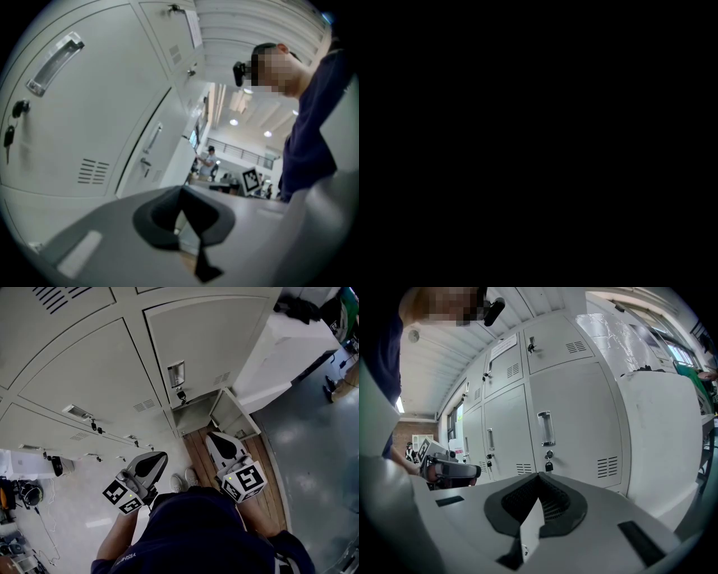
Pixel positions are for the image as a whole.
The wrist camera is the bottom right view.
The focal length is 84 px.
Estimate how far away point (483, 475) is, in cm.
40.7
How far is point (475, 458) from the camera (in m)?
0.43
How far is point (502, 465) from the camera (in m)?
0.34
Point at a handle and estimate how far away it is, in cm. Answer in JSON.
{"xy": [545, 428], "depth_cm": 25.4}
